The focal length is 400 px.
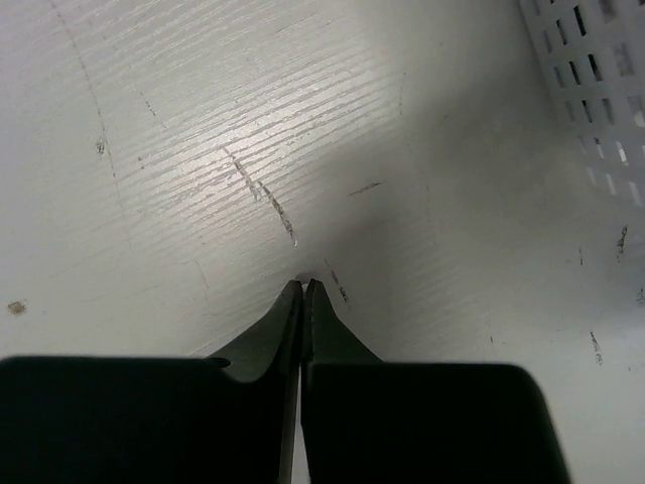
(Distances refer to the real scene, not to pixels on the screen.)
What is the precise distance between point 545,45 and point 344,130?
0.068 m

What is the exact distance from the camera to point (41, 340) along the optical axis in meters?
0.154

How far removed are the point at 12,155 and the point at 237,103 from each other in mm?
84

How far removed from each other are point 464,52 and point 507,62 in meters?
0.015

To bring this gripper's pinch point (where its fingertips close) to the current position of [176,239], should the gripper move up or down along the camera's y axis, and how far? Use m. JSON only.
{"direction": "up", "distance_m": 0.020}

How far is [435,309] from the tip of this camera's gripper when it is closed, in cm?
5.0

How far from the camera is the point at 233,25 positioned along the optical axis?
13.1 cm

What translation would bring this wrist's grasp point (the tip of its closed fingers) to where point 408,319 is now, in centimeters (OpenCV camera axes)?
(3.9, 1.1, 0.2)

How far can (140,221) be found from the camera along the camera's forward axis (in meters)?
0.144

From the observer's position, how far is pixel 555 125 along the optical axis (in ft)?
0.448

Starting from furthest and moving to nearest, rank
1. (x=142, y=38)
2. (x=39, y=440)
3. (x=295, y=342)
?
(x=142, y=38), (x=295, y=342), (x=39, y=440)

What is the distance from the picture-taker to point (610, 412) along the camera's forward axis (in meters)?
0.160

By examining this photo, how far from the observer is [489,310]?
0.151 metres

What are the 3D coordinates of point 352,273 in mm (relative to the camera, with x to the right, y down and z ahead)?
(11, 10, 148)

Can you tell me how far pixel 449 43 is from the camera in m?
0.132

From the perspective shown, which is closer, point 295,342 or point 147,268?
point 295,342

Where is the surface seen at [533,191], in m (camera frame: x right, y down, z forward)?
(0.076, -0.021, 0.141)

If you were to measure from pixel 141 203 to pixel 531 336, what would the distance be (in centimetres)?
15.6

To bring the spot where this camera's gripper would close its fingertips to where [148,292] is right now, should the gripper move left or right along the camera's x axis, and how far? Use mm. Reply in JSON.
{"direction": "left", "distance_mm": 60}

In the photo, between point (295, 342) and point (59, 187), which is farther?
point (59, 187)

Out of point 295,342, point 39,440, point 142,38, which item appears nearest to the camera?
point 39,440

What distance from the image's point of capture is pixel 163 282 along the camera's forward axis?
0.490 feet

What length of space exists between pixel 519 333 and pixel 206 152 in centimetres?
13.6

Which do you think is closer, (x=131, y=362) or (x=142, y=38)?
(x=131, y=362)

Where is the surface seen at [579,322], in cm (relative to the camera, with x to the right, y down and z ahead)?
(10.0, 2.9, 15.2)

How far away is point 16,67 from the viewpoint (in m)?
0.134

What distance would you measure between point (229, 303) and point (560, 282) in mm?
126
